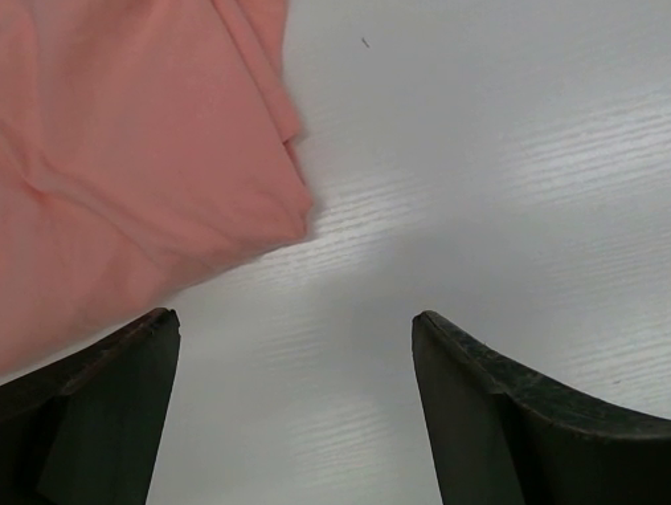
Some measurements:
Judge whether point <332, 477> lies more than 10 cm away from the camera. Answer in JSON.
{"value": true}

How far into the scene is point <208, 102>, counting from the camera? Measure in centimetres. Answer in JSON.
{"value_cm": 26}

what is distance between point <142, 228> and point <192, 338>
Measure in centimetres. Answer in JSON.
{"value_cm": 7}

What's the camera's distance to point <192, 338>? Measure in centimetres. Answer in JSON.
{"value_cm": 30}

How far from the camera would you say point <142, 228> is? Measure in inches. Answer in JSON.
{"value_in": 10}

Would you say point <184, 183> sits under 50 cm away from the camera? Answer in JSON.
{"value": true}

